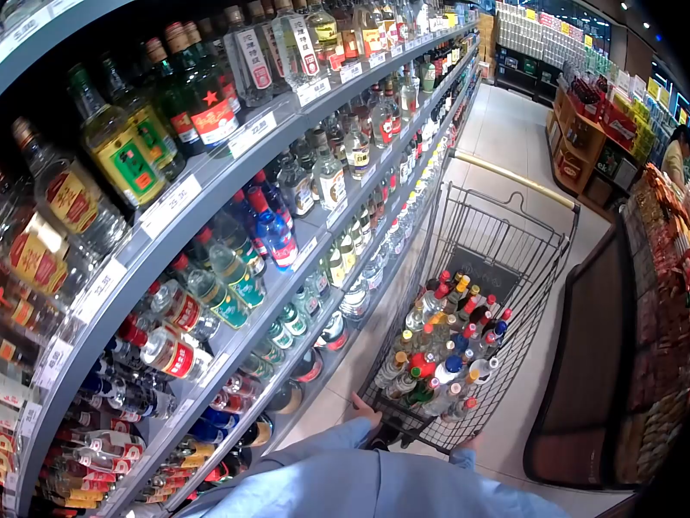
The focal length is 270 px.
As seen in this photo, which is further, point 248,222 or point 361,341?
point 361,341

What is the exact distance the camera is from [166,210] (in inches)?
11.56

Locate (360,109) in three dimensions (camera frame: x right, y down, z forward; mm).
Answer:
(68, -517, 819)

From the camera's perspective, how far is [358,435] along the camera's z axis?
1.560 feet

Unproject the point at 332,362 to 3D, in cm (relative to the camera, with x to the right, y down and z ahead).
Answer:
(-5.2, 48.7, 118.9)

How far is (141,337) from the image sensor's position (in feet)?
1.115

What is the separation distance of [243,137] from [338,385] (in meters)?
1.221

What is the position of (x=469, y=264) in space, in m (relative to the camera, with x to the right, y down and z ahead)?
(0.435, 0.019, 0.849)

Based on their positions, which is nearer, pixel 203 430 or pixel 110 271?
pixel 110 271

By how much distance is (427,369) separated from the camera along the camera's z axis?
726 millimetres

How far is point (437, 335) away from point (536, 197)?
1736mm

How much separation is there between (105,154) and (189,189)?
5.44 inches

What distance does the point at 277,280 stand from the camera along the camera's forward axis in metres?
0.638

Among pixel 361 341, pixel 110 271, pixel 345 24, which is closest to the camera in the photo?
pixel 110 271

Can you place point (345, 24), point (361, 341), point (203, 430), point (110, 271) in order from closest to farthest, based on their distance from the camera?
point (110, 271)
point (345, 24)
point (203, 430)
point (361, 341)

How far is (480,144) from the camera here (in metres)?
2.095

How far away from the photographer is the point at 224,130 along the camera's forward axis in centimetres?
34.5

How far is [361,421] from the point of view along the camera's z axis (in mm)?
516

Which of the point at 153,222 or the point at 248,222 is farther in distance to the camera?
the point at 248,222

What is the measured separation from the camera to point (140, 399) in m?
0.368

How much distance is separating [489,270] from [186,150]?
0.931m

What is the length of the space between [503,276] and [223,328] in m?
1.238

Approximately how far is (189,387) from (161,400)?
0.086 metres
